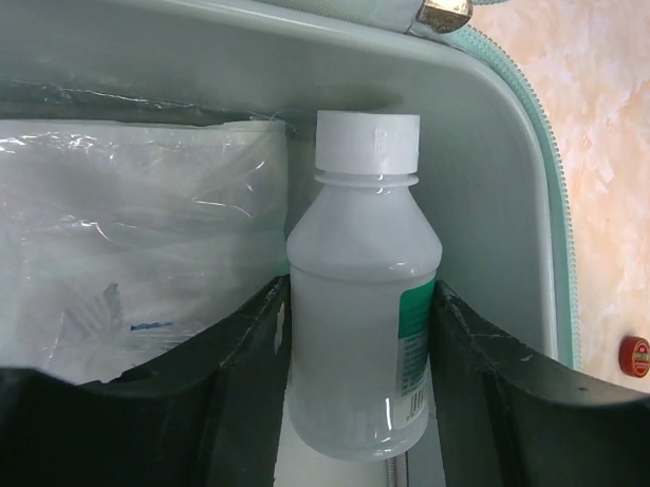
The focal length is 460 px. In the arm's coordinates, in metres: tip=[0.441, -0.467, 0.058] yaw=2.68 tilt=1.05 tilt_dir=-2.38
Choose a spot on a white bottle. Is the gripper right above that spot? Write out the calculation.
White bottle: at (364, 243)
Going straight down, the gripper lands at: (357, 292)
Gap right in the image: about -0.016 m
Gap up in the image: about 0.014 m
Image right, in the arm's axes = (cos(yaw), sin(yaw)) = (cos(2.68), sin(2.68)) = (-0.895, 0.445)
Image up, in the arm's axes = (-sin(yaw), cos(yaw)) = (-0.445, -0.895)
Move = gap right * image right + gap up * image up = -0.016 * (-0.895, 0.445) + 0.014 * (-0.445, -0.895) = (0.008, -0.020) m
Target = tip + move = (0.441, -0.467) + (0.008, -0.020) = (0.449, -0.487) m
Length of the move = sqrt(0.008^2 + (-0.020)^2) = 0.022 m
Lined up (within 0.02 m)? 0.022 >= 0.02, so no
